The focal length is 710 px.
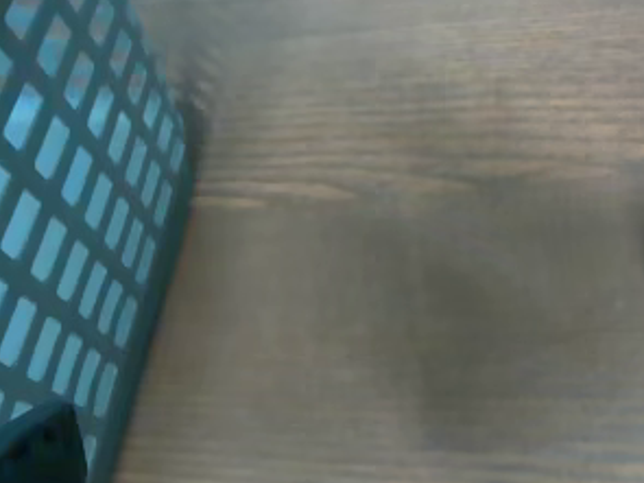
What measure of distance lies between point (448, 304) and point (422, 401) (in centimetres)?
5.6

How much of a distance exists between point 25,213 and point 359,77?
0.27 metres

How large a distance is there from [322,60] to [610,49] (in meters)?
0.20

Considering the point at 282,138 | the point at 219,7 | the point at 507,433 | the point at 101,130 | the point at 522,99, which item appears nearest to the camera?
the point at 101,130

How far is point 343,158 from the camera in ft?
1.53

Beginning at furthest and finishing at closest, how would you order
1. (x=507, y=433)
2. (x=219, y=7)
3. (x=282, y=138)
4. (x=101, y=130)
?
(x=219, y=7), (x=282, y=138), (x=507, y=433), (x=101, y=130)

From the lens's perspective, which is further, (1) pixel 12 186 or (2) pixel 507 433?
(2) pixel 507 433

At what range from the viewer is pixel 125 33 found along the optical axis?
14.14 inches

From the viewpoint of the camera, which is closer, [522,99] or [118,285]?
[118,285]

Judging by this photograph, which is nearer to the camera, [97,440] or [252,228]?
[97,440]

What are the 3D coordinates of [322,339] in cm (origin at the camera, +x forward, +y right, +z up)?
(41.5, 0.1, -5.6)

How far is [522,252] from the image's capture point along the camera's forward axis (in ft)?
1.34

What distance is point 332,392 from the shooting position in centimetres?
40.0

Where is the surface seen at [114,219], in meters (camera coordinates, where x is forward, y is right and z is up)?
(0.363, -0.102, 0.012)

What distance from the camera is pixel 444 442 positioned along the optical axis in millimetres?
374

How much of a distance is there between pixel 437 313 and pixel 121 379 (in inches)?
6.94

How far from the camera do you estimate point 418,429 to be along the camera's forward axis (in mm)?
381

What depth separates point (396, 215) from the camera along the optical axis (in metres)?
0.44

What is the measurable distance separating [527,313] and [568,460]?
7.9cm

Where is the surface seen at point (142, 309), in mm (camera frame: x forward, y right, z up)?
(414, -100, -37)

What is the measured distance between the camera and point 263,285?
0.44 meters

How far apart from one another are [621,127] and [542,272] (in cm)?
11.1

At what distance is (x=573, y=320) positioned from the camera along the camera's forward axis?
0.38 m
